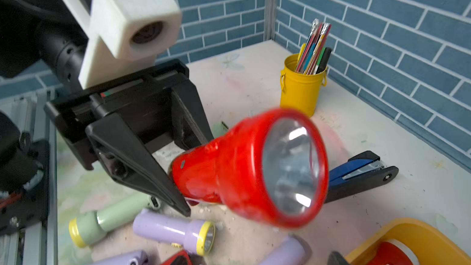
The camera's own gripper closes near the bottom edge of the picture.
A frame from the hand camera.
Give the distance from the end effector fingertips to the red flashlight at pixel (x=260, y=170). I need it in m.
0.052 m
